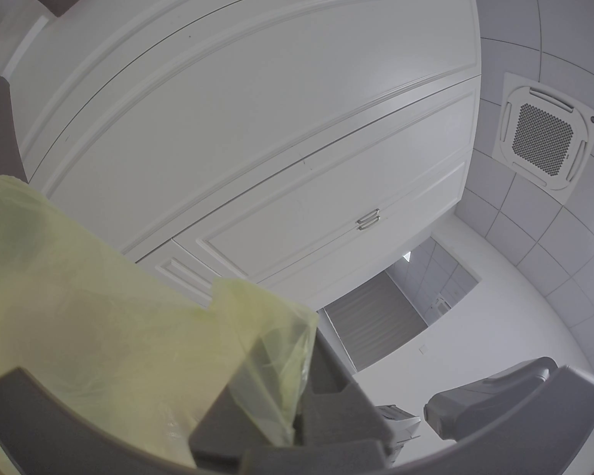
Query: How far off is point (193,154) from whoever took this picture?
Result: Approx. 0.395 meters.
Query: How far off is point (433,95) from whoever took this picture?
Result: Approx. 0.491 meters.
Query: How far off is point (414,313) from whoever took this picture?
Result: Approx. 5.318 meters.
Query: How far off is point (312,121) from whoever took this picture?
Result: Approx. 0.442 meters.
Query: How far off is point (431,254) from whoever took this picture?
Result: Approx. 3.473 meters.
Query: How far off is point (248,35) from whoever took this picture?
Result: Approx. 0.263 meters.
